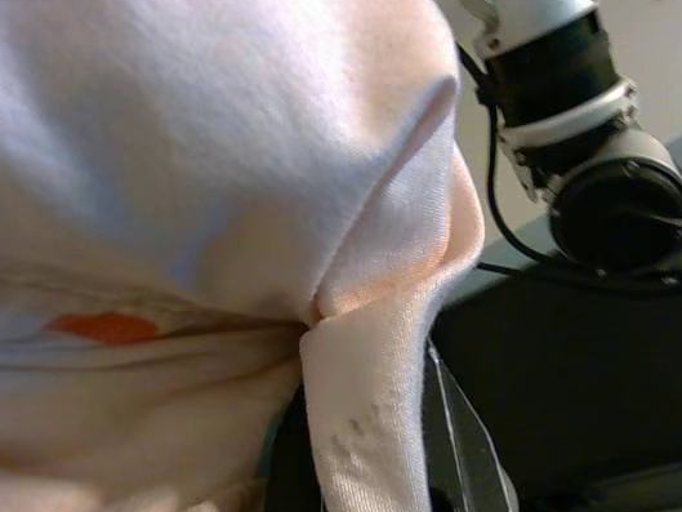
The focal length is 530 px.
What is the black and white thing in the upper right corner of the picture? It is part of a robot arm, with rounded joints and a dark cable running alongside it.
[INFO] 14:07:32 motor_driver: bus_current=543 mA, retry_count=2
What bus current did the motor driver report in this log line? It reported 543 mA.
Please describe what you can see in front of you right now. A pale, pinkish-white piece of fabric fills much of my view, bunched into folds near the middle. Behind it on the right are black and white robot arm joints with a dark cable, along with a large dark area below them.
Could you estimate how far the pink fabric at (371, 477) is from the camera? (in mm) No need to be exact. About 62 mm
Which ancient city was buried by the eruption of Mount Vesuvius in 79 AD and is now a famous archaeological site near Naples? The city was Pompeii.
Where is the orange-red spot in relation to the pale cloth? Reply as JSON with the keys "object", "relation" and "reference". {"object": "orange-red spot", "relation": "on", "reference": "pale cloth"}
